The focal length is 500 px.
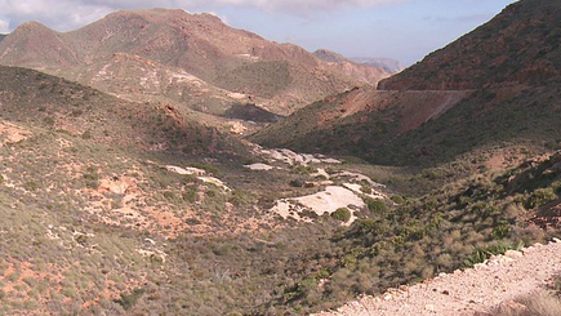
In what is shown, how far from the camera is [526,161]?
74.3 feet

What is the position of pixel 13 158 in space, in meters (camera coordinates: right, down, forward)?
(-16.51, 0.00, 30.91)

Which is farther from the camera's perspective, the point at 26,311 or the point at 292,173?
the point at 292,173

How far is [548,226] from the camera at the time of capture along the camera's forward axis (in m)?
14.2

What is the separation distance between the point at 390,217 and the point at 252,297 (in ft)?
26.6

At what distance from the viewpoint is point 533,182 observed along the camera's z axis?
18.9m

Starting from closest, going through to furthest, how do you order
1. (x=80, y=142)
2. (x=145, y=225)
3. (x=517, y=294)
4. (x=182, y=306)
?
(x=517, y=294) → (x=182, y=306) → (x=145, y=225) → (x=80, y=142)

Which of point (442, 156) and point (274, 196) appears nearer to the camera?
point (274, 196)

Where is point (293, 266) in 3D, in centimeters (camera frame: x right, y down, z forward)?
(57, 481, 2247)

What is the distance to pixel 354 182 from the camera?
45627 mm

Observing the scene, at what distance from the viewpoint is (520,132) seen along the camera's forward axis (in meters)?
47.6

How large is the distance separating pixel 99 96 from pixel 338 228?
34.0m

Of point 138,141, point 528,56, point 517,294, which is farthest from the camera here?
point 528,56

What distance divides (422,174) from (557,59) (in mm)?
24201

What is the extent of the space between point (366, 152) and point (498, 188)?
45293mm

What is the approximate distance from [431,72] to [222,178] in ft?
144

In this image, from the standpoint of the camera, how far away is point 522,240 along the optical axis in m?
13.1

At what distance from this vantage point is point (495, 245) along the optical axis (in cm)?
1304

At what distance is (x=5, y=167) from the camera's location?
97.7 feet

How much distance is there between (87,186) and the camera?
1203 inches

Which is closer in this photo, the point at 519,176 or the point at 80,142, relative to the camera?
the point at 519,176

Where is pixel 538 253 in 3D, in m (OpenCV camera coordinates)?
(6.08, 2.25, 12.04)

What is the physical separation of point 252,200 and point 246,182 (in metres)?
7.21
